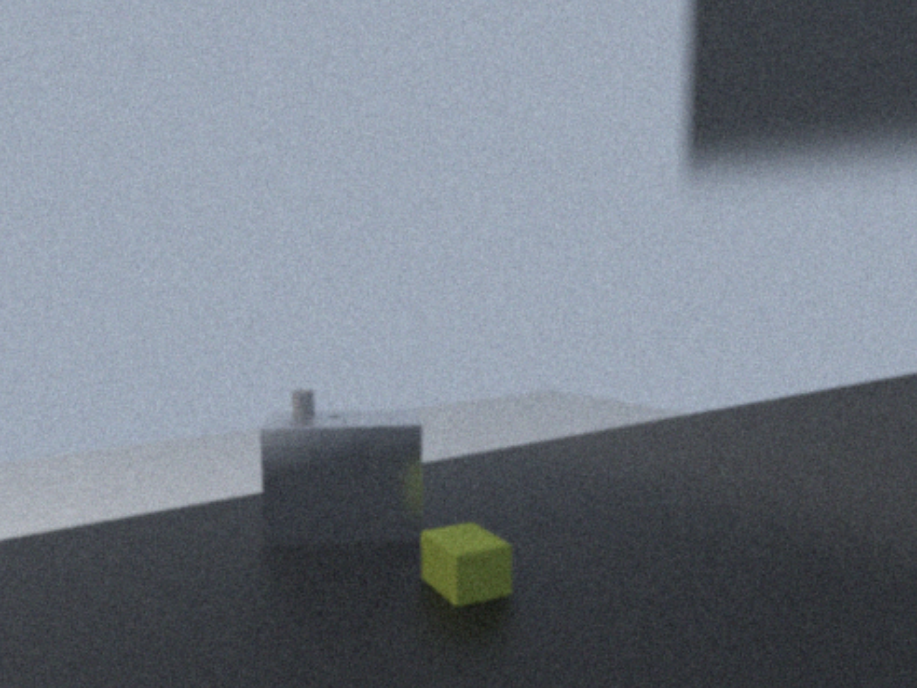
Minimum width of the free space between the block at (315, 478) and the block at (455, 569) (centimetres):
4.7
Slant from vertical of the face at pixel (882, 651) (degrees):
90
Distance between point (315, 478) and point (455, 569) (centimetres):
11.0
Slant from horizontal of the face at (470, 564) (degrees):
89
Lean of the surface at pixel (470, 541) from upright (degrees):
89
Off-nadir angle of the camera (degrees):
85
